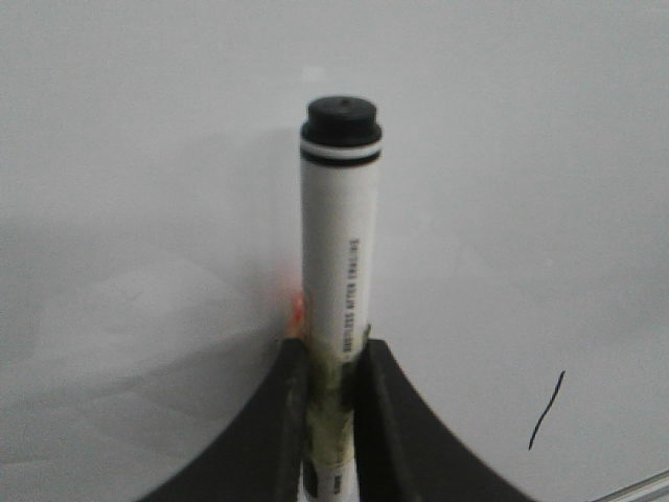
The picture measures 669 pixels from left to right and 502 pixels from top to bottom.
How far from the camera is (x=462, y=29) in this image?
0.13 meters

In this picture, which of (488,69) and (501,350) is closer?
(488,69)

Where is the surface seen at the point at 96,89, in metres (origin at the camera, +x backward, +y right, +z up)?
(-0.108, -0.050, 0.029)

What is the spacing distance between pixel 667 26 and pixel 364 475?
0.518 feet

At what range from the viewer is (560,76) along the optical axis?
151 millimetres

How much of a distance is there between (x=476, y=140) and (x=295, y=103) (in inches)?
2.21

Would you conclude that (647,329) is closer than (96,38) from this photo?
No

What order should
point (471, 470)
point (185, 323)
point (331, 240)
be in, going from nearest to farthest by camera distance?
point (471, 470) → point (331, 240) → point (185, 323)

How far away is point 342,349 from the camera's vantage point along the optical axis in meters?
0.10

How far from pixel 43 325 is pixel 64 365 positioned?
1.3 centimetres

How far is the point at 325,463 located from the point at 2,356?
0.266 feet

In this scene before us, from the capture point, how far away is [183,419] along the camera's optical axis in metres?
0.15

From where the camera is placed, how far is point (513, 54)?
0.14 metres

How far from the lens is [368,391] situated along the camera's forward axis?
0.09 m

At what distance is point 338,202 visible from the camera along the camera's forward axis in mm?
87

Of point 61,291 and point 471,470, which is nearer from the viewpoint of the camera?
point 471,470

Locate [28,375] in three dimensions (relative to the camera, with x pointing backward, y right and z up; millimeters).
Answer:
(-129, -76, -36)

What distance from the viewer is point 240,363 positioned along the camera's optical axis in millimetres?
151

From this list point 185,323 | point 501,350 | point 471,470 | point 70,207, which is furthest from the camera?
point 501,350

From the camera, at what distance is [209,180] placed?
125mm

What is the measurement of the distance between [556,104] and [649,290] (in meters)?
0.10

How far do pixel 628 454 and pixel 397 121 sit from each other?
0.759 feet

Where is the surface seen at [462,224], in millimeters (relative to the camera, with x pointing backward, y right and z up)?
(-160, 40, 2)
